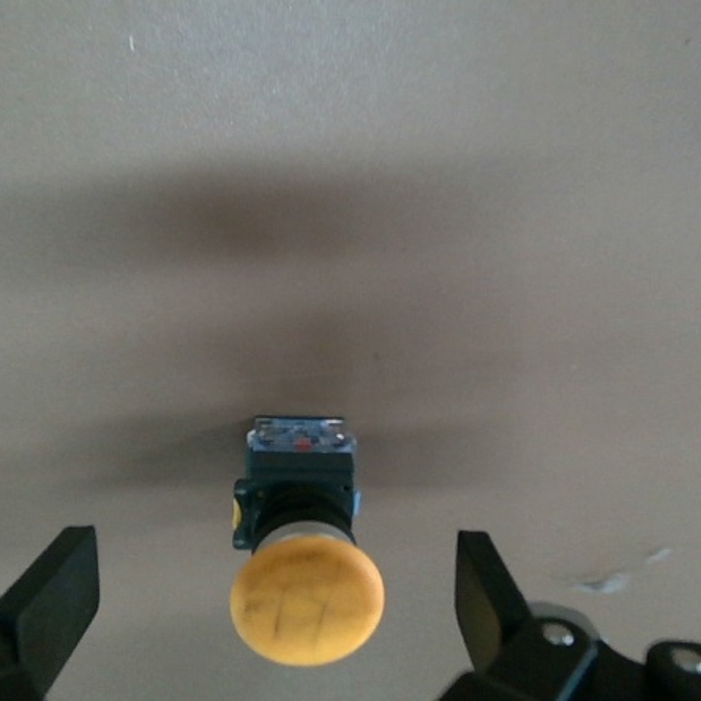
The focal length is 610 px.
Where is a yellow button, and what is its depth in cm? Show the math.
Location: (310, 594)
Edge pixels: (231, 600), (382, 600)
Size in pixels = 382 - 231 = 151 px
Physical size ≈ 3.8 cm
Distance = focal length · physical size / size in pixels = 610 · 3.8 / 151 = 15.4 cm
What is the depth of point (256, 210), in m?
0.196
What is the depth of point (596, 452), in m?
0.233
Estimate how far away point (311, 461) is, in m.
0.194
